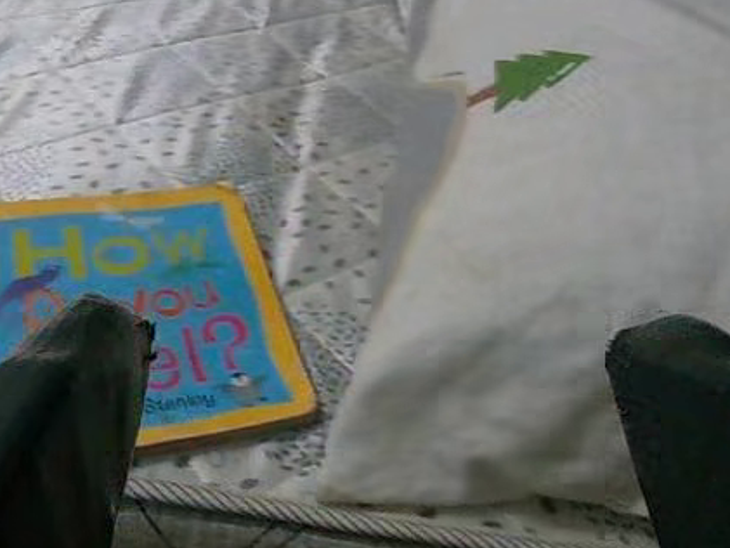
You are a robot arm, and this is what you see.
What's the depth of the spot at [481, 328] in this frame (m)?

approximately 0.296 meters

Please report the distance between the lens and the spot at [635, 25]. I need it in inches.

approximately 13.5 inches

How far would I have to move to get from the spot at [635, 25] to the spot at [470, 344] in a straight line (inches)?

approximately 6.9 inches

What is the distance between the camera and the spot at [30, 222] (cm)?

approximately 41.5 centimeters

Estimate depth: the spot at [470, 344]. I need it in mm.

approximately 297 millimeters

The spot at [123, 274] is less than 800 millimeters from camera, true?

yes

